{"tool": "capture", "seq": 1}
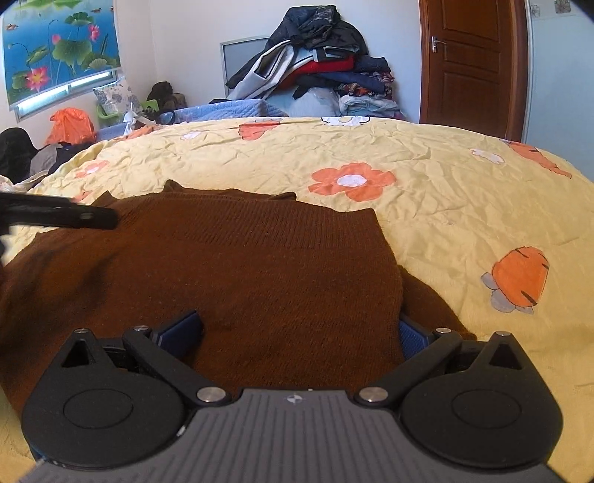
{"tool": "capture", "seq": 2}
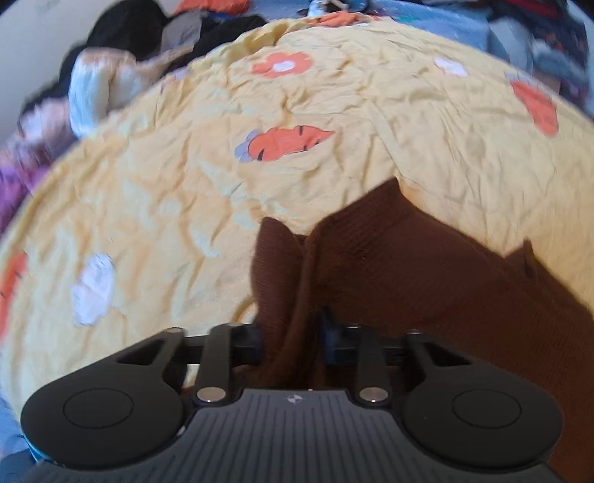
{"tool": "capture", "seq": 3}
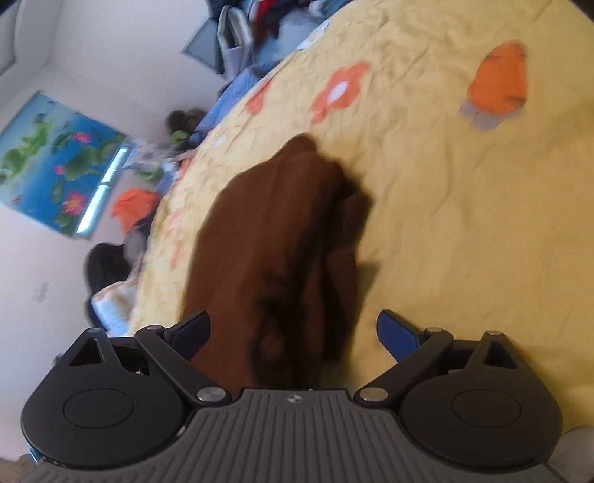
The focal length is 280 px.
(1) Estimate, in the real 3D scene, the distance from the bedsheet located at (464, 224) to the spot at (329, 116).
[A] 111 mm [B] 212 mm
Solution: B
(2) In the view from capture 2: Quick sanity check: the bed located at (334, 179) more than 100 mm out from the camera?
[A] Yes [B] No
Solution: A
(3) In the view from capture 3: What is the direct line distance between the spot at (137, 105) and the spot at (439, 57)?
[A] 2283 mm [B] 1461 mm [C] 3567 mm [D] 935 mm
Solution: C
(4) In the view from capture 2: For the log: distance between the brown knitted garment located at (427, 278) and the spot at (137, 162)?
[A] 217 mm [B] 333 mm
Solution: B
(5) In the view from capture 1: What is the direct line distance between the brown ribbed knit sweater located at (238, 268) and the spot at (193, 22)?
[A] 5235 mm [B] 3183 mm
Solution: B
